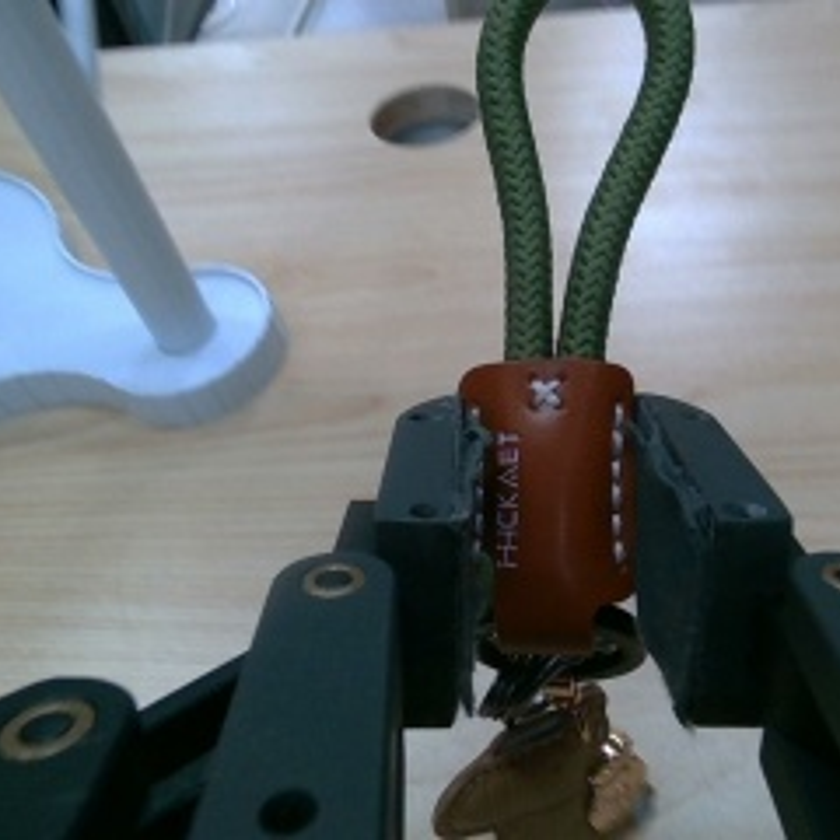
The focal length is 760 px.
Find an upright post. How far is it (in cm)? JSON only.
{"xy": [78, 180], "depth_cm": 19.3}
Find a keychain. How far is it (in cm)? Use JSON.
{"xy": [544, 502], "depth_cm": 8.8}
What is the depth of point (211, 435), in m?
0.237
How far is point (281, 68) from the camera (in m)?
0.377
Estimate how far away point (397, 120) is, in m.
0.337
